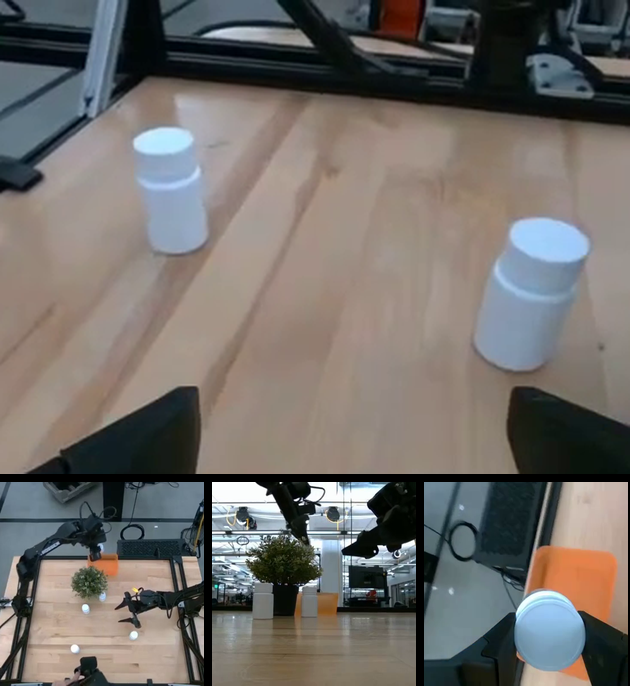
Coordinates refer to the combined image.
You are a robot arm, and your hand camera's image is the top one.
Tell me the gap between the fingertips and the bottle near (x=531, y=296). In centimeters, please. 17.7 centimeters in a straight line.
